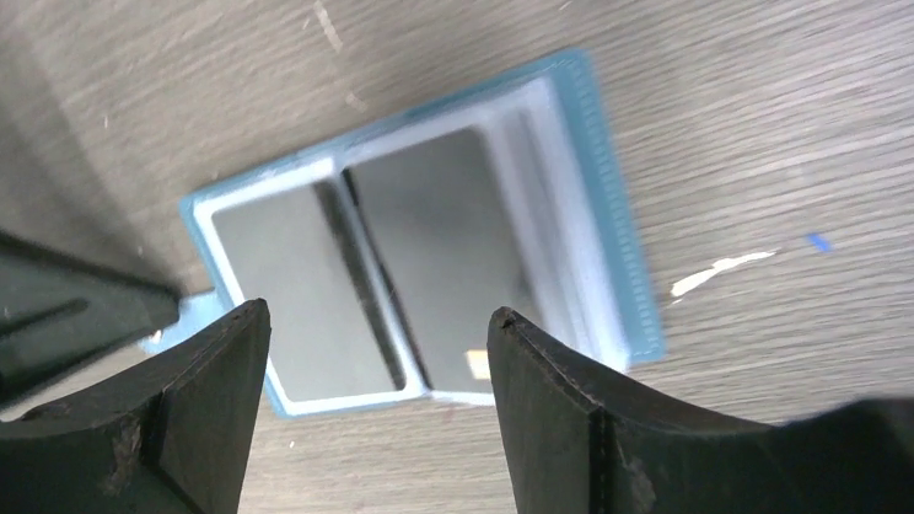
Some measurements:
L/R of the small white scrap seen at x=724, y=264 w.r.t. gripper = right
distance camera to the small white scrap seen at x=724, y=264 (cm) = 16.5
